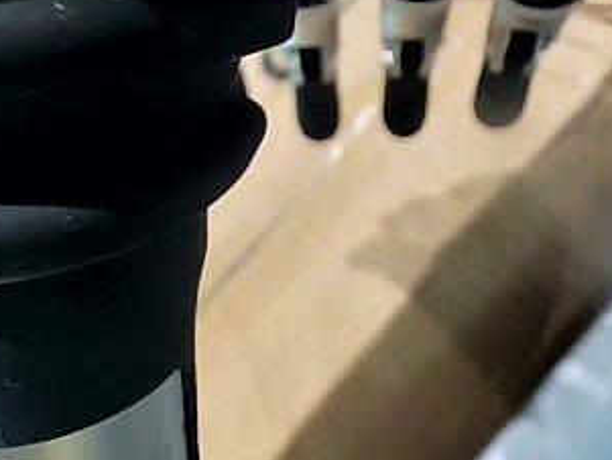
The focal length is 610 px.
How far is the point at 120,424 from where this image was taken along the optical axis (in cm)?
6.8

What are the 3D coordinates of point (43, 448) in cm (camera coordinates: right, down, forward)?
(-2.7, 2.3, 6.7)

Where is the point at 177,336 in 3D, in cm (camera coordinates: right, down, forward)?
(-1.4, 1.2, 6.9)

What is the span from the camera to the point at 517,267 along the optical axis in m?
0.188

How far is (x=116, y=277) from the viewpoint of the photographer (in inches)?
2.32

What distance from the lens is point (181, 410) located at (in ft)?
0.251

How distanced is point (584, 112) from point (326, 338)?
0.343ft

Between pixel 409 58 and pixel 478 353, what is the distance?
9.7 centimetres

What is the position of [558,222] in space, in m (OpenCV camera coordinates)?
(0.078, -0.002, 0.188)

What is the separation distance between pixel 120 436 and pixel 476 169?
0.481 feet

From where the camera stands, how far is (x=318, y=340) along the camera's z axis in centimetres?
19.7

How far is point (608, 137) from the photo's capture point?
0.184 m

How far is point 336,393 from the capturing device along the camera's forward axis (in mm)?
191

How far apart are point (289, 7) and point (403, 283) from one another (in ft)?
0.454

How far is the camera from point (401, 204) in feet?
0.650

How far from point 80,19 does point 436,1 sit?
9.9 centimetres

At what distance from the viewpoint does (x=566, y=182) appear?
18.4 centimetres

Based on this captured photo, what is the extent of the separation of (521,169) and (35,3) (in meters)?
0.161
